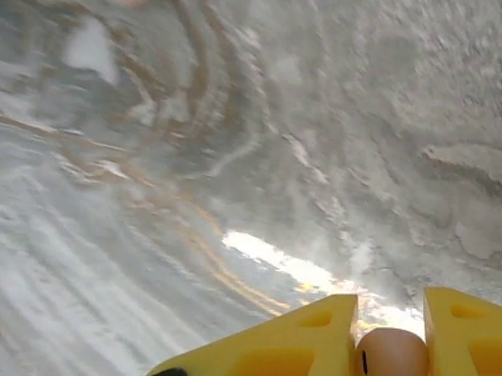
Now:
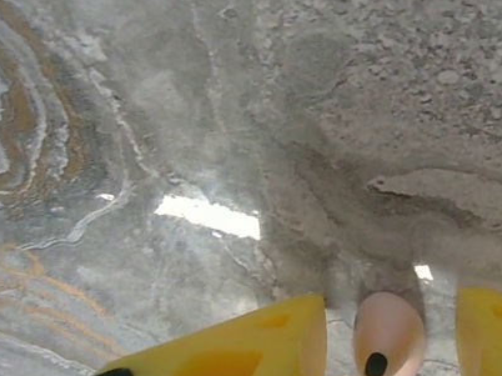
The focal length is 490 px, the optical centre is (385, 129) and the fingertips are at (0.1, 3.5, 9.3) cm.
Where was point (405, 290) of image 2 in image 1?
[443, 247]
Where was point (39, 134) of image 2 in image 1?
[208, 96]
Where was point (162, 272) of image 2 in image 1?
[266, 208]
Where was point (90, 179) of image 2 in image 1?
[233, 130]
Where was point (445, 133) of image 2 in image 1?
[483, 115]
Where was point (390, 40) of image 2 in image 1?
[447, 42]
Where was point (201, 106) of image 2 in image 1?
[313, 83]
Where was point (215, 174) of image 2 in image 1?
[314, 134]
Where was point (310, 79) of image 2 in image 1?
[388, 67]
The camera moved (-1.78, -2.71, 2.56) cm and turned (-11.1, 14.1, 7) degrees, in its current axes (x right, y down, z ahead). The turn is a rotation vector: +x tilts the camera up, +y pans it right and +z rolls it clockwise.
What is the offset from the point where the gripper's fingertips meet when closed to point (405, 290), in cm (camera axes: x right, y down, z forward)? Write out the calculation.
In image 1: (443, 247)
Lens distortion: small
Without the rotation = (443, 247) rotated by (11.1, -14.1, -7) degrees = (330, 149)
Shift in y = 149 - 290 = -141 px
Pixels from centre = 149 - 129 = 20 px
Depth = (focal length * move down - pixels from centre * move ahead) / shift = (490 * (-2.71) - 20 * 2.56) / (-141) = (-1327.9 - 51.2) / (-141) = -1379.1 / (-141) = 9.8 cm
Right of the camera = (x - centre x) * depth / focal length = (405 - 385) * 9.8 / 490 = 0.4 cm
Down from the camera = (y - centre y) * depth / focal length = (290 - 129) * 9.8 / 490 = 3.2 cm
From the fingertips = (right, down, depth) - fingertips = (0.4, 3.2, 9.8) - (0.1, 3.5, 9.3) = (0.3, -0.3, 0.5) cm
Between the fingers? maybe
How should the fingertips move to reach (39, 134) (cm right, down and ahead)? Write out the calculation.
In image 1: (208, 96)
Lens distortion: small
Without the rotation = (208, 96) rotated by (11.1, -14.1, -7) degrees = (37, 21)
Shift in y = 21 - 134 = -113 px
Pixels from centre = 21 - 129 = -108 px
Depth = (focal length * move down - pixels from centre * move ahead) / shift = (490 * (-2.71) - (-108) * 2.56) / (-113) = (-1327.9 - (-276.48)) / (-113) = -1051.42 / (-113) = 9.3 cm
Right of the camera = (x - centre x) * depth / focal length = (39 - 385) * 9.3 / 490 = -6.6 cm
Down from the camera = (y - centre y) * depth / focal length = (134 - 129) * 9.3 / 490 = 0.1 cm
From the fingertips = (right, down, depth) - fingertips = (-6.6, 0.1, 9.3) - (0.1, 3.5, 9.3) = (-6.7, -3.4, 0.0) cm
Between the fingers? no
